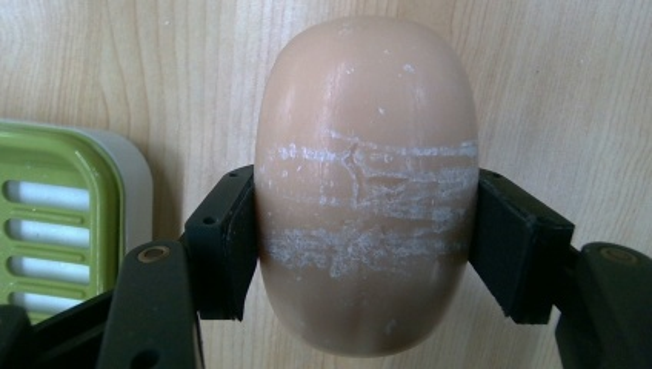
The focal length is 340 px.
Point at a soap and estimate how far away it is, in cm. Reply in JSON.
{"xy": [366, 185], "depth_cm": 6.9}
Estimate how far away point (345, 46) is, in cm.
7.1
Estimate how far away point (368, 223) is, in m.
0.070
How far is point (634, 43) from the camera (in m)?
0.126
